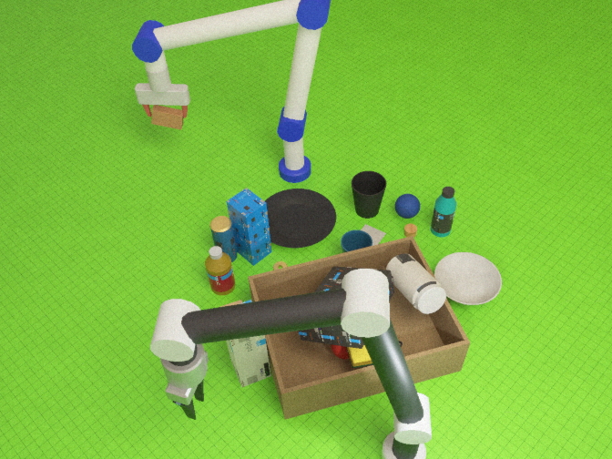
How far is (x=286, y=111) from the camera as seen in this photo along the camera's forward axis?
5.246 ft

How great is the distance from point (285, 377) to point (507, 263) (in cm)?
62.7

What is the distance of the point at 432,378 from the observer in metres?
1.35

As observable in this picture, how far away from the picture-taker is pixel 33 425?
1.30m

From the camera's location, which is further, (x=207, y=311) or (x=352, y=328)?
(x=207, y=311)

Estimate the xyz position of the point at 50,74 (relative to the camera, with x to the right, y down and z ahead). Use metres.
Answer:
(-0.913, -0.555, 2.159)

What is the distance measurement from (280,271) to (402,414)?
0.47 m

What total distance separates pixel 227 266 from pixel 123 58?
114.0cm

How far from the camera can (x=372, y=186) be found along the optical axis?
5.457ft

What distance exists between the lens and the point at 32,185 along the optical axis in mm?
1790

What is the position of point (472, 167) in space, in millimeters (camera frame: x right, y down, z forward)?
(473, -178, 1780)

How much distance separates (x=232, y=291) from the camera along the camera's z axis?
152.0 centimetres

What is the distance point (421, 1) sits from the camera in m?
2.38

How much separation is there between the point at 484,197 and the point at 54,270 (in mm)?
1166

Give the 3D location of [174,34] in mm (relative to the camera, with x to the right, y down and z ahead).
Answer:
(-313, -465, 1453)

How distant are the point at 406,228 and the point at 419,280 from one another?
0.31 m

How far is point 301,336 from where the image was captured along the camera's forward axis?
4.288 feet

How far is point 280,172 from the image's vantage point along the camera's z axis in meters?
1.75

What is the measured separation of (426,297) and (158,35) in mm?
872
